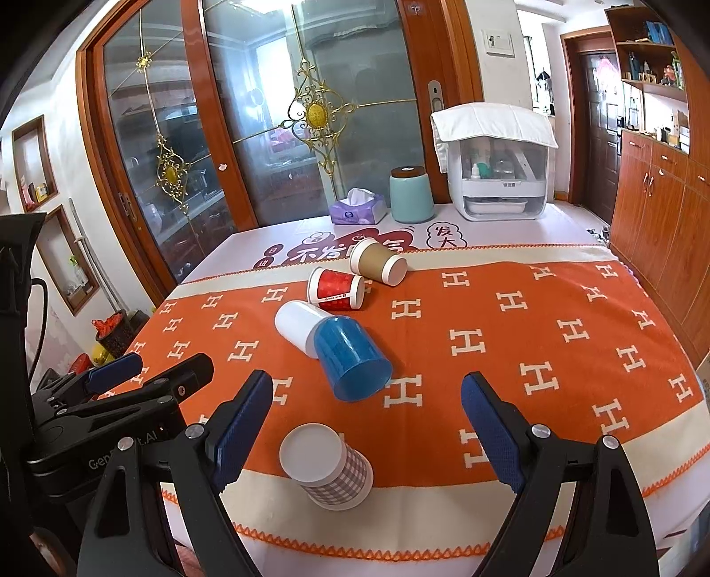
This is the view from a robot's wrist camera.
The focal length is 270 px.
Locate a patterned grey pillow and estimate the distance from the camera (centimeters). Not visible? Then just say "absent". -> absent
Work out whether the point at x=384, y=399 or the point at x=392, y=311 is the more distant one. -> The point at x=392, y=311.
Judging by depth only, is the point at x=366, y=442 nearer to the viewer than the cloth at x=555, y=337? Yes or no? Not visible? Then just say "absent". -> Yes.
With the point at x=542, y=494 as zero, what's the depth of the point at x=187, y=237? -> 112.0 cm.
